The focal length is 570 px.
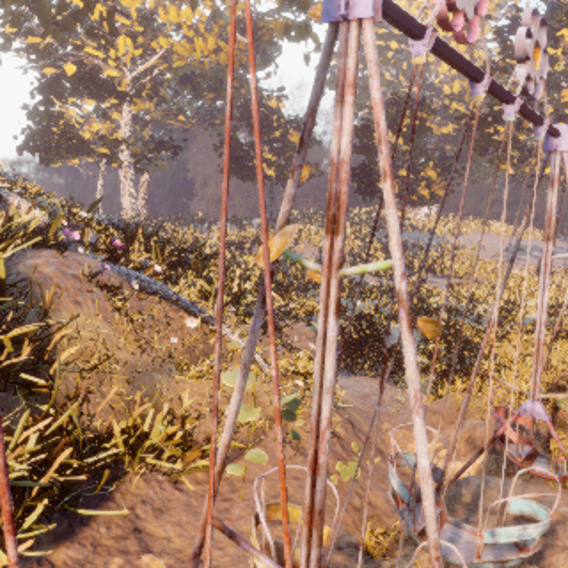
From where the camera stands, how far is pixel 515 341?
1946cm

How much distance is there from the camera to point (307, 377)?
13.4 m

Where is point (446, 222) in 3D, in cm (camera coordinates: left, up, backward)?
(-1881, 709, -6239)

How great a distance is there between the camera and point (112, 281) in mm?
12911

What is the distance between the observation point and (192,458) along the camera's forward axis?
8420 mm

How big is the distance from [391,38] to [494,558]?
2536 inches

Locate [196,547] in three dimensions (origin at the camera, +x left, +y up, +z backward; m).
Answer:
(0.63, -2.06, -4.87)

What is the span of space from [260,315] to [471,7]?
352cm

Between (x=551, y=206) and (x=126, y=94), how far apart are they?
3873 cm

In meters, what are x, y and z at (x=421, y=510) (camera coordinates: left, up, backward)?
(-1.95, -3.10, -7.83)

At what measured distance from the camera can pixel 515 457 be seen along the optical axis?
10.3 m

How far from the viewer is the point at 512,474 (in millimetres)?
11700

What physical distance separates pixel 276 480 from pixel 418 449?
684 cm

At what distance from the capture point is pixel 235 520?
9274 mm

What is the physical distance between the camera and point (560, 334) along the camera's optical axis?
19.6 metres

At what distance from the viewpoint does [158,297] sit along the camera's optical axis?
12765 millimetres

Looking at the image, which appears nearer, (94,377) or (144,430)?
(144,430)

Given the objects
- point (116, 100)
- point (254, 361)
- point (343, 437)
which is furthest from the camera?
point (116, 100)

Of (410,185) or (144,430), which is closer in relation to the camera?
(144,430)

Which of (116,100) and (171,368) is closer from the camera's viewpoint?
(171,368)

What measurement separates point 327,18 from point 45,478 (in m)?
6.76

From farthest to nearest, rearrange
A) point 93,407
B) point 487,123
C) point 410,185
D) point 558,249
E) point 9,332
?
point 558,249, point 410,185, point 487,123, point 93,407, point 9,332

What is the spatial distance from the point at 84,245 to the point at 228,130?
41.9 ft
